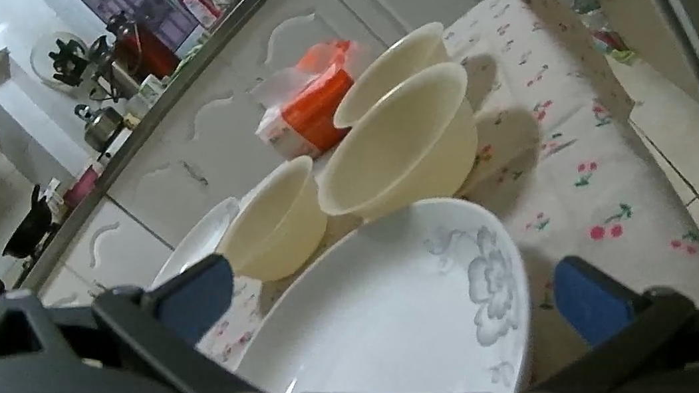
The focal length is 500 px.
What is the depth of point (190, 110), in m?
1.45
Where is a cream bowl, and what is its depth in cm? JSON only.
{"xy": [419, 48], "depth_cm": 38.1}
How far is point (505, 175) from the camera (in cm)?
23.4
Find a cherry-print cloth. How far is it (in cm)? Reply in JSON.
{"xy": [564, 169], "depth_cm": 20.4}
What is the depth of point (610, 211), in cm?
16.8
